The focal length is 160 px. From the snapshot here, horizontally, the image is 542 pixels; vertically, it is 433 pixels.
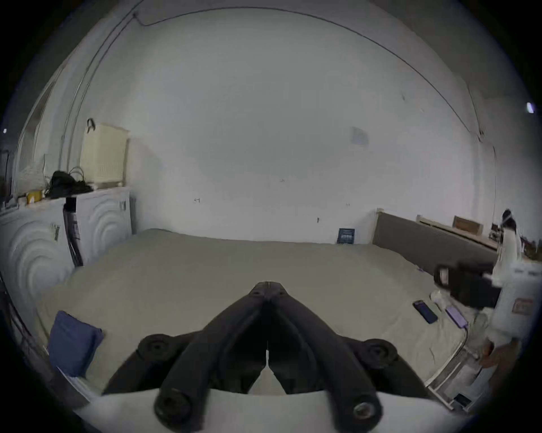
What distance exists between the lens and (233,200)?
3.857 feet

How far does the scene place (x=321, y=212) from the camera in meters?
1.282

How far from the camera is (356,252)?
3.568ft

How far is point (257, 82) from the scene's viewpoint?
0.990m

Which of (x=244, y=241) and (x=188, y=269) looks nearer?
(x=188, y=269)

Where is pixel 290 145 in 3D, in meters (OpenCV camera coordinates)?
(0.149, -0.553, 1.140)

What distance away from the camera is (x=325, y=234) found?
132.7cm

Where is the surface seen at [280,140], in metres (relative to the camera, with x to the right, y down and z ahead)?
(0.071, -0.585, 1.123)

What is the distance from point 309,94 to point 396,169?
3.751 ft

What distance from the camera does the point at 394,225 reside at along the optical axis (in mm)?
1039

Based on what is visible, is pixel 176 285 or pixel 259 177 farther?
pixel 259 177

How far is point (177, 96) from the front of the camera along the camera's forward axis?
3.043 ft

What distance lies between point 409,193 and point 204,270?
208.2 centimetres

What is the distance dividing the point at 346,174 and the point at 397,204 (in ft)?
2.498

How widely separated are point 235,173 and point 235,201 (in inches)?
8.42

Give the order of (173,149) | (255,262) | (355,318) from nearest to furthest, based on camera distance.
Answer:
(355,318) → (255,262) → (173,149)

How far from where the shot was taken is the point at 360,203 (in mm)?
1312

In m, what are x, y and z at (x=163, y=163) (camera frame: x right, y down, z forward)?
(-0.858, -0.433, 1.045)

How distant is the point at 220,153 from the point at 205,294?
962mm

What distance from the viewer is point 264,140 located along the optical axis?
111.0 centimetres

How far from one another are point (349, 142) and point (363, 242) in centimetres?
94.3

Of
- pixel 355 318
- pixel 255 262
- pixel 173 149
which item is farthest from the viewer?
pixel 173 149

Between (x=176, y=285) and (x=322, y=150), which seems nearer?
(x=176, y=285)
